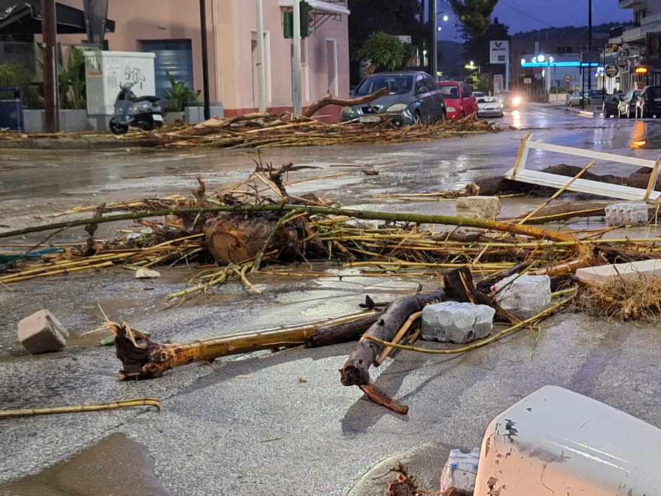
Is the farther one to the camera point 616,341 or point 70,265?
point 70,265

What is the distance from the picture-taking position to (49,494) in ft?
13.1

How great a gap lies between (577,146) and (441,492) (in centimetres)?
2111

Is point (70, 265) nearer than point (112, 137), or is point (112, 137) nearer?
point (70, 265)

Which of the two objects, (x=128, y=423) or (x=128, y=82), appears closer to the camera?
(x=128, y=423)

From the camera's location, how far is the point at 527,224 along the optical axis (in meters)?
9.69

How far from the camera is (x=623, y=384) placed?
5.11 metres

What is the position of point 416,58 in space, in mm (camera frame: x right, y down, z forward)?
(4712, -10333, 64642)

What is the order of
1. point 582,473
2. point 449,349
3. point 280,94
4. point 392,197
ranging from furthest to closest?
point 280,94, point 392,197, point 449,349, point 582,473

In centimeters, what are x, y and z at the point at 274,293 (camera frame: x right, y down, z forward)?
(-35, 29, 758)

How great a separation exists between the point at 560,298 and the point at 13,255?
423 cm

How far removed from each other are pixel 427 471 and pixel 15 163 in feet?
61.8

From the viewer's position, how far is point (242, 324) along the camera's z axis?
21.8ft

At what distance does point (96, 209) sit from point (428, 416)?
474cm

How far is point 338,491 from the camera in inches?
155

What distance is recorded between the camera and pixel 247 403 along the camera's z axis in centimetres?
503

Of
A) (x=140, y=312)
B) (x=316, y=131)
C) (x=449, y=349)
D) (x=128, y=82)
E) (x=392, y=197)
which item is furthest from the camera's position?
(x=128, y=82)

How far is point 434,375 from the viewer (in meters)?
5.42

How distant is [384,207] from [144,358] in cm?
682

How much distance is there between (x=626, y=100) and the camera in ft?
168

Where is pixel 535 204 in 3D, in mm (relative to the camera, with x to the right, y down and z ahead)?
(2109, -443, 12090)

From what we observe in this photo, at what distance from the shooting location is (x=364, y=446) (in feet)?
14.5

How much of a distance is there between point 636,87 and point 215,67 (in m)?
42.8
